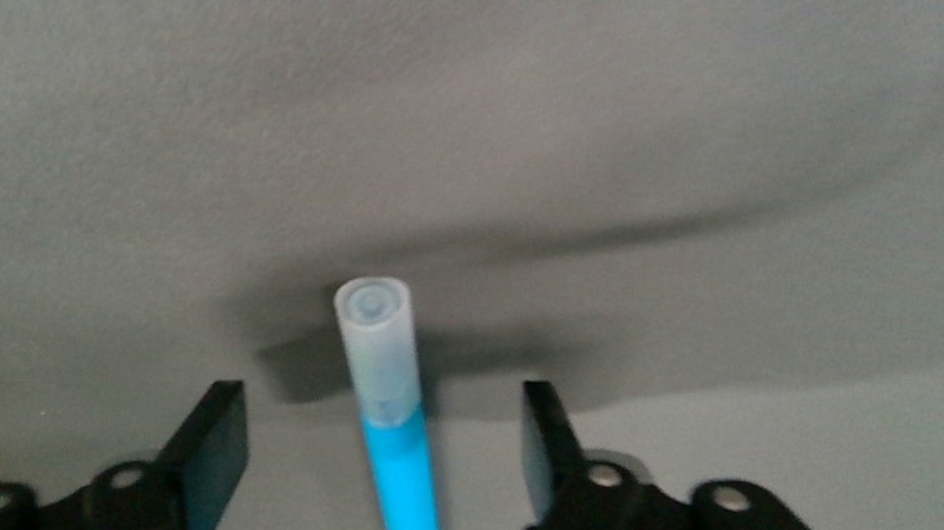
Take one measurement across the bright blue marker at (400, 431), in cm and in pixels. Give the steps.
True size ≈ 1.4 cm
Edges: (364, 437), (426, 428)
Size in pixels = sqrt((426 - 364)^2 + (437 - 428)^2) = 63 px
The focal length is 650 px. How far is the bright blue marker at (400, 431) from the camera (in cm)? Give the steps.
Depth = focal length * true size / size in pixels = 650 * 1.4 / 63 = 14.4 cm
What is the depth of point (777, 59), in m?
0.10
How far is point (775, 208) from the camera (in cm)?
11.6
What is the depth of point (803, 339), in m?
0.14
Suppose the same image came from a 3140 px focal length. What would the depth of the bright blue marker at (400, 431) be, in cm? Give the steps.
Depth = focal length * true size / size in pixels = 3140 * 1.4 / 63 = 69.8 cm
